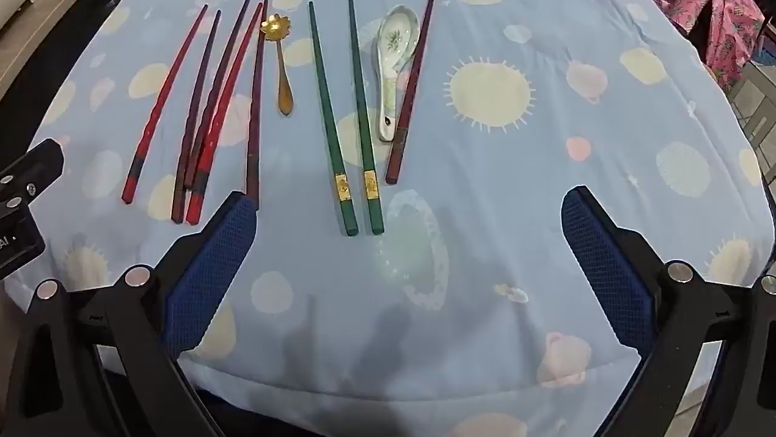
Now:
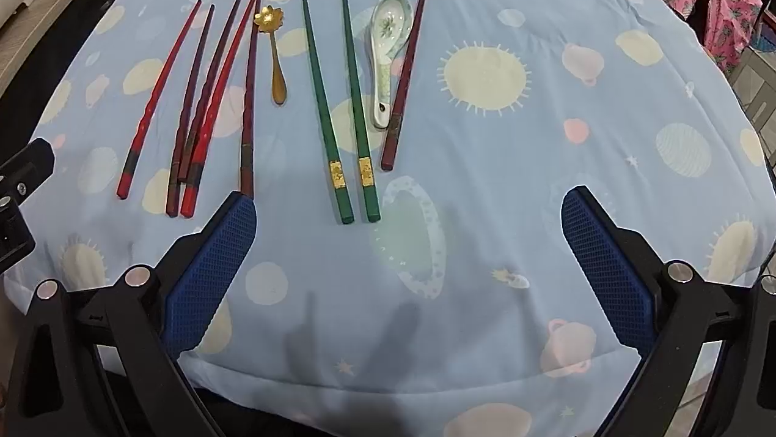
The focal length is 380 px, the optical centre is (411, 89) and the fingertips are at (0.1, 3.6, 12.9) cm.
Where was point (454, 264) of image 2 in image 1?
[457, 278]
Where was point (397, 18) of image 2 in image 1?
[404, 32]
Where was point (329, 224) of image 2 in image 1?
[334, 235]
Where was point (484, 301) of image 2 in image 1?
[484, 314]
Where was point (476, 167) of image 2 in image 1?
[479, 183]
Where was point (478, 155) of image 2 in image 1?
[482, 171]
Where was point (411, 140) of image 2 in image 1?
[416, 155]
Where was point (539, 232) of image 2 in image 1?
[540, 249]
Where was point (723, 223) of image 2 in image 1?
[719, 241]
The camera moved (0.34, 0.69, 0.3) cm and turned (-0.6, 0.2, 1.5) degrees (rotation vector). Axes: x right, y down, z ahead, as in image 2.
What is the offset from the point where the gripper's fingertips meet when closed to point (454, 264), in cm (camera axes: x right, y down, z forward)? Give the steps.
Same point in image 1: (457, 278)
Lens distortion: too large to triangulate
Depth by eye: about 18.2 cm
Right of the camera: about 2.3 cm
Down from the camera: about 9.1 cm
Offset = (right, down, depth) - fingertips = (2.3, 9.1, 18.2) - (0.1, 3.6, 12.9) = (2.2, 5.5, 5.3) cm
Between the fingers? no
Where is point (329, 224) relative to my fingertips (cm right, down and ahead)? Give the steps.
Same point in image 1: (334, 235)
Lens distortion: too large to triangulate
Depth by eye: about 20.1 cm
Right of the camera: about -4.6 cm
Down from the camera: about 7.6 cm
Offset = (right, down, depth) - fingertips = (-4.6, 7.6, 20.1) - (0.1, 3.6, 12.9) = (-4.7, 4.0, 7.2) cm
Between the fingers? no
